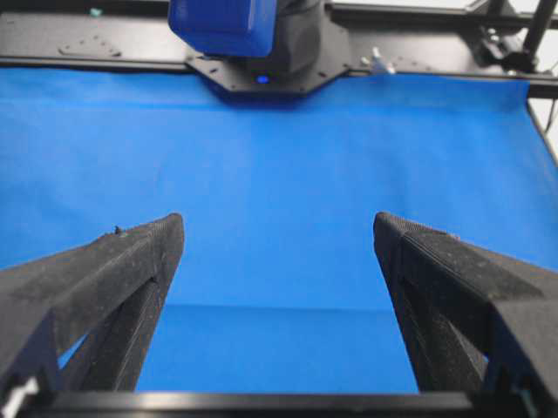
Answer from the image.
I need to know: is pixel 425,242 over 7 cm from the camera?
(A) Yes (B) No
(A)
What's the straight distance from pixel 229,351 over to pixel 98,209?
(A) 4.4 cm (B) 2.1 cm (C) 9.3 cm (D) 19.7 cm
(D)
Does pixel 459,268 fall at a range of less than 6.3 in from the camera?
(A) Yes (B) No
(A)
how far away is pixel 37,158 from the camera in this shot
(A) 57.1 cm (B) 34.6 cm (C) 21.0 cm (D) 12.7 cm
(A)
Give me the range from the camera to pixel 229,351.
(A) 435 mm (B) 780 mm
(A)
